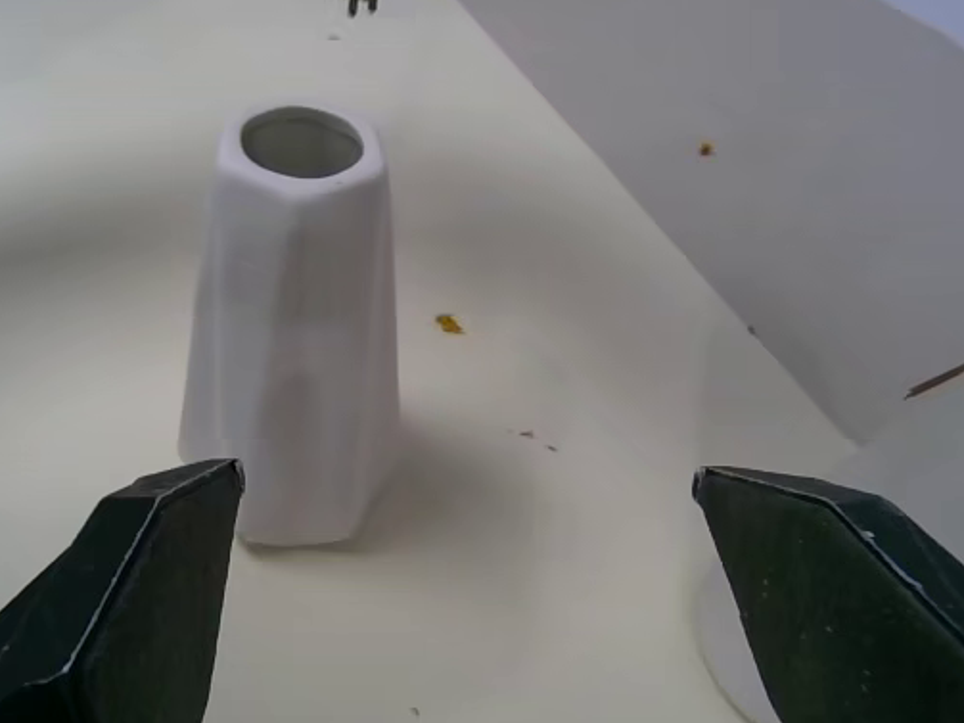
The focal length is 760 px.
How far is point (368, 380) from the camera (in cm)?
22.6
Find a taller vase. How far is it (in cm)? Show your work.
Pixel: (294, 361)
Opposite edges: (194, 326), (393, 326)
Span in pixels = 393 - 194 = 199 px
Real span: about 5.7 cm
Distance from the camera = focal length * real span / span in pixels = 760 * 5.7 / 199 = 21.8 cm
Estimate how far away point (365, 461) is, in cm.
25.2
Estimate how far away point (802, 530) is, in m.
0.080
